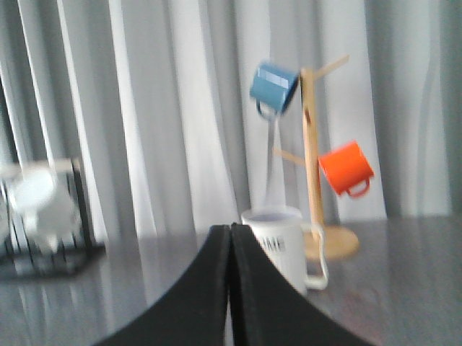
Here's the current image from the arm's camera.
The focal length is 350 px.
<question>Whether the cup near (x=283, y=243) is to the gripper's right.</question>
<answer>Yes.</answer>
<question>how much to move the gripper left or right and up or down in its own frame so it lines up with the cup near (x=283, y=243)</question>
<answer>Right 6.4 cm; down 18.0 cm.</answer>
